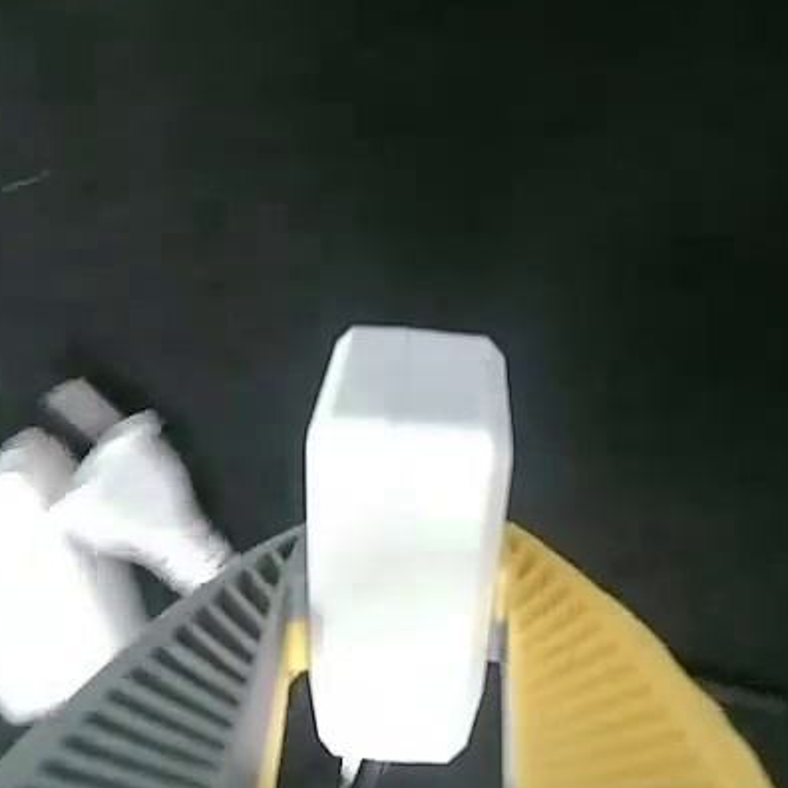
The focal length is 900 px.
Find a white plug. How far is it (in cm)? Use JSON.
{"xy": [130, 508], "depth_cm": 17.8}
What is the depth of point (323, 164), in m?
0.166
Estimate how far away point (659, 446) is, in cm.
18.4
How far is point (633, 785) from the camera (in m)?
0.082
